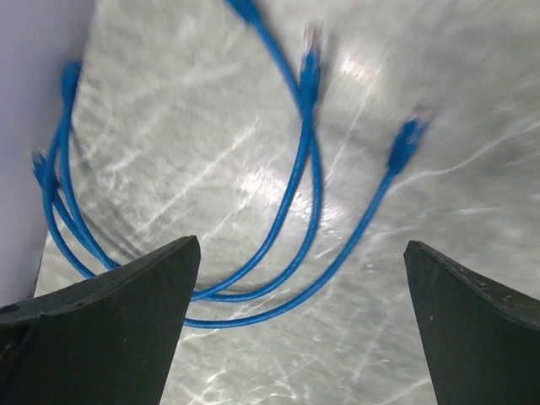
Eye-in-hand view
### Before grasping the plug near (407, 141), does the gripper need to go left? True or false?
False

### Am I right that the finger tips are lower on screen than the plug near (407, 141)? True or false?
True

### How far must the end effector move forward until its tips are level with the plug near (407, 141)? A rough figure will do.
9 cm

